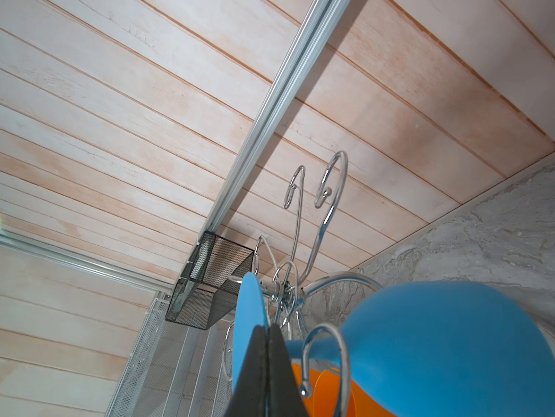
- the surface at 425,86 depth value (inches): 12.7
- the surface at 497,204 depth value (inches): 15.0
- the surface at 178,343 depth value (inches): 27.6
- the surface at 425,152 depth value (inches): 15.3
